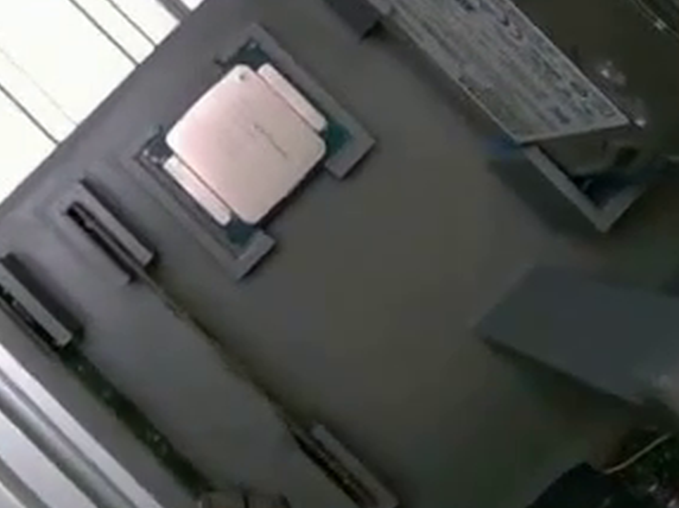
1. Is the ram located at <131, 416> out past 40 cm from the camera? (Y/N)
N
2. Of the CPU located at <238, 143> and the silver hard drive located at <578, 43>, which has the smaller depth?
the silver hard drive
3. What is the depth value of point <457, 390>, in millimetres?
about 334 mm
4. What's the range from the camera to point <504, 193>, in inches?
about 13.1 in
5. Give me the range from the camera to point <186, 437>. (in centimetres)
about 31.9 cm
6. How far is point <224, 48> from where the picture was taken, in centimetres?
about 30.7 cm
